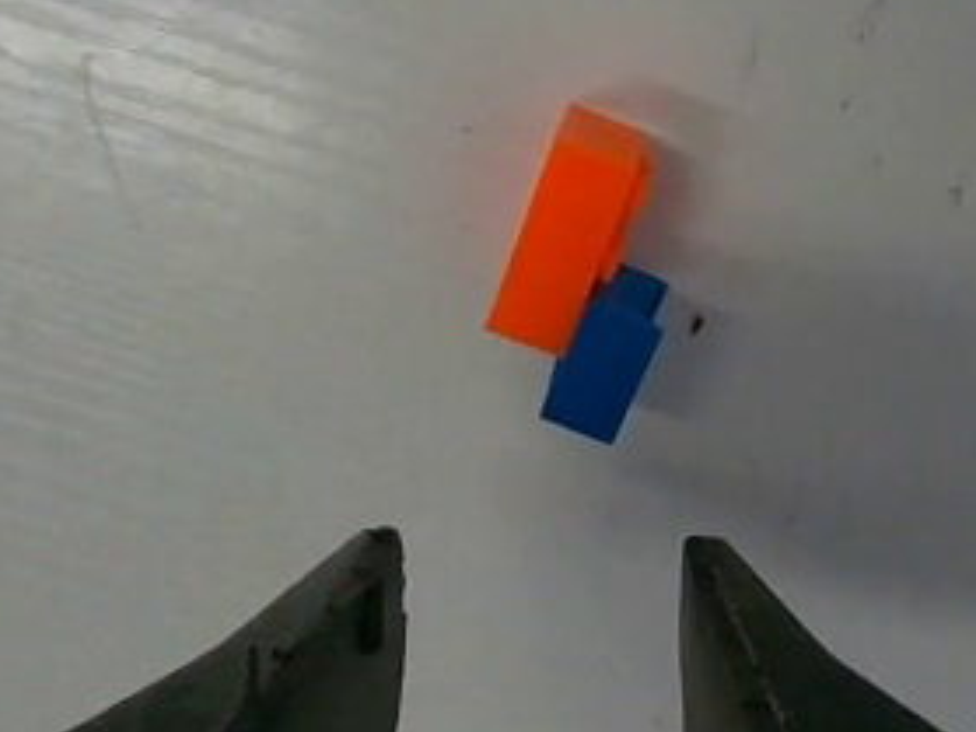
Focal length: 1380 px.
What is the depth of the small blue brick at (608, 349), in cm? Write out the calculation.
Actual size: about 2.0 cm
Edges: (573, 428), (643, 275)
Apparent size = sqrt((643 - 573)^2 + (428 - 275)^2) = 168 px
Depth = focal length * actual size / apparent size = 1380 * 2.0 / 168 = 16.4 cm
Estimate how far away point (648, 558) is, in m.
0.183
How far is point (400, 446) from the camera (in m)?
0.180
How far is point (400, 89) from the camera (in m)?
0.159
